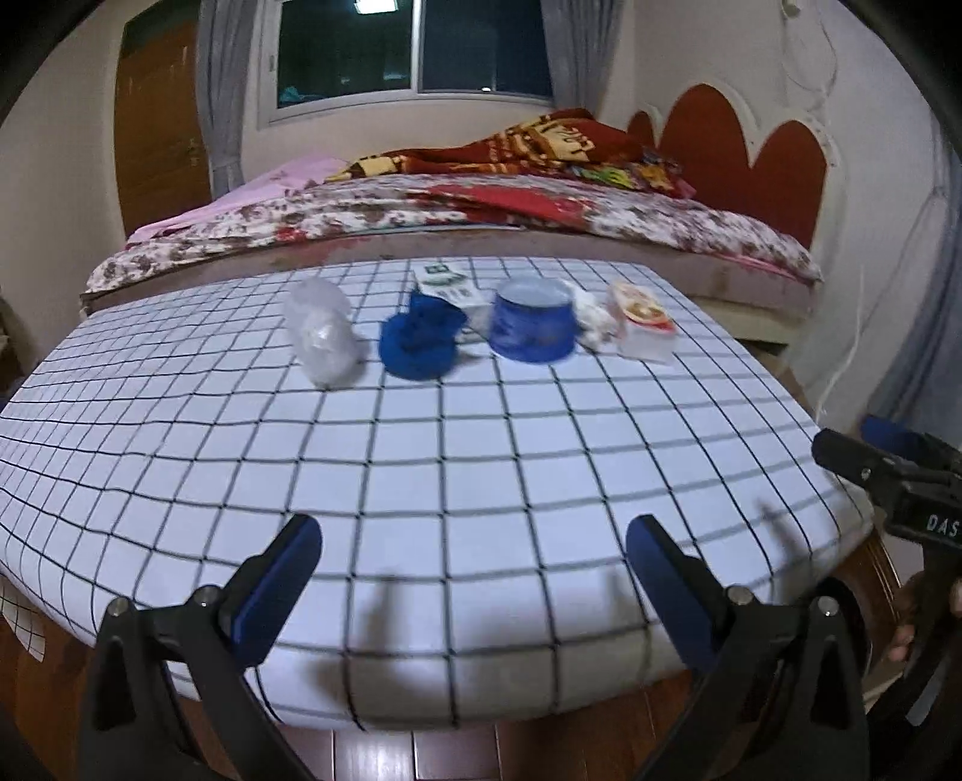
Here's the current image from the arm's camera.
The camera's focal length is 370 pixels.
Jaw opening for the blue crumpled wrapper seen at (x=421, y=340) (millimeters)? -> 61 mm
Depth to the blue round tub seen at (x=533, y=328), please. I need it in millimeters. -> 282 mm
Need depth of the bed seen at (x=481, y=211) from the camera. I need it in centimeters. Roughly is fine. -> 55 cm
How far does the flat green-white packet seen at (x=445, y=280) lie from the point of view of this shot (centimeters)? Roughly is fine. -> 35 cm
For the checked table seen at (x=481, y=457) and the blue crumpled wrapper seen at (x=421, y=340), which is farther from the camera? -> the blue crumpled wrapper
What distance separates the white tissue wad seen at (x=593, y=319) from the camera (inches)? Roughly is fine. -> 12 in
